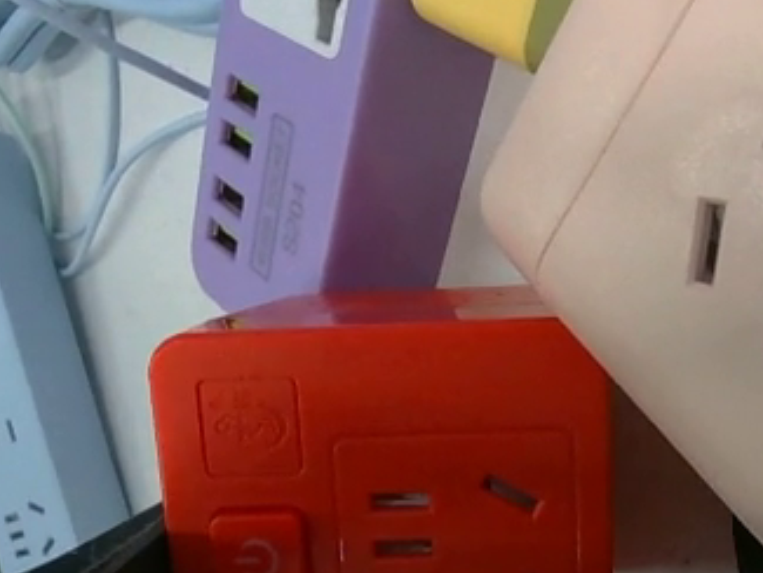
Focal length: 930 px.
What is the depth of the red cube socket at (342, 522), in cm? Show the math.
Physical span ≈ 5.6 cm
Opposite edges: (167, 527), (608, 515)
Apparent span = sqrt((608 - 167)^2 + (527 - 515)^2) = 441 px
Depth = focal length * physical span / apparent span = 930 * 5.6 / 441 = 11.8 cm
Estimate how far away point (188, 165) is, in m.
0.26
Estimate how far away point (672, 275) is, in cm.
8.9
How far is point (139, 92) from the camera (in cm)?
27.7
